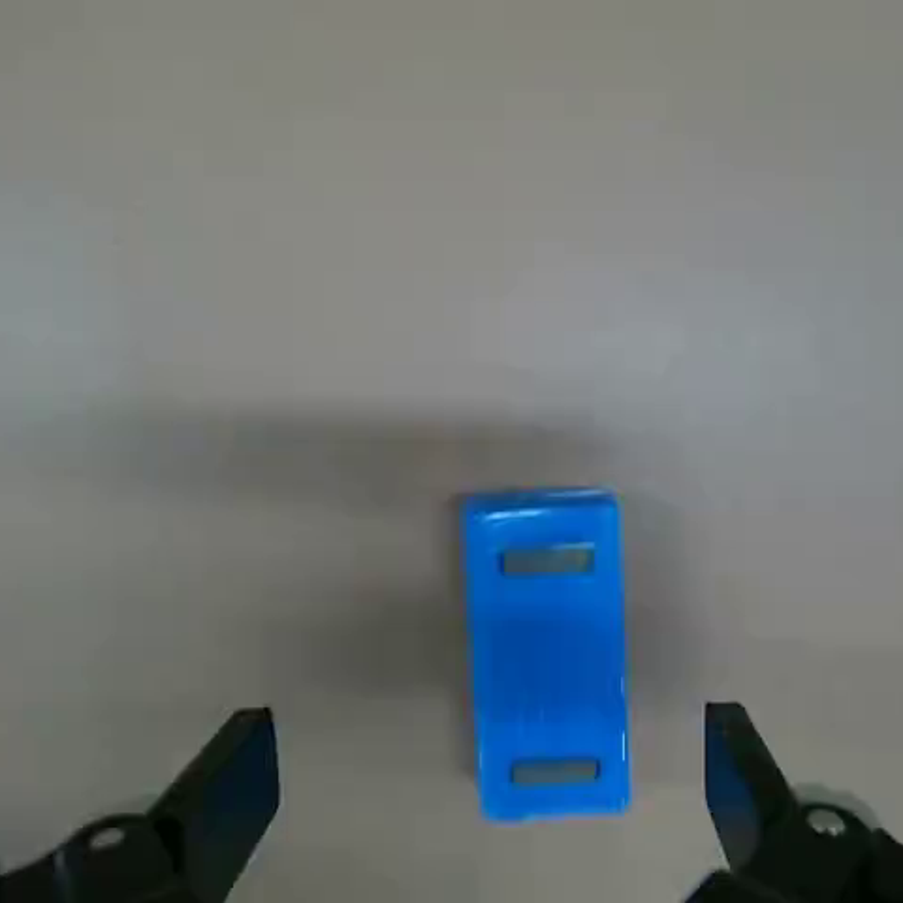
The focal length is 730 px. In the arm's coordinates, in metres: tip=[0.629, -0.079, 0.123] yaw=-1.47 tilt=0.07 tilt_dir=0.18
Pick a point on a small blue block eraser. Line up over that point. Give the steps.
Small blue block eraser: at (538, 649)
Where the gripper would land: (513, 608)
Offset right in the picture ≈ 0.008 m
Offset up in the picture ≈ -0.015 m
Picture right, in the arm's axes = (cos(yaw), sin(yaw)) = (cos(-1.47), sin(-1.47)) = (0.101, -0.995)
Picture up, in the arm's axes = (-sin(yaw), cos(yaw)) = (0.995, 0.101)
Move = offset right * picture right + offset up * picture up = 0.008 * (0.101, -0.995) + (-0.015) * (0.995, 0.101) = (-0.014, -0.009) m
New position = tip + move = (0.629, -0.079) + (-0.014, -0.009) = (0.615, -0.088) m
Length of the move = sqrt((-0.014)^2 + (-0.009)^2) = 0.017 m
Lined up before moving (within 0.02 m)? 0.017 < 0.02, so yes
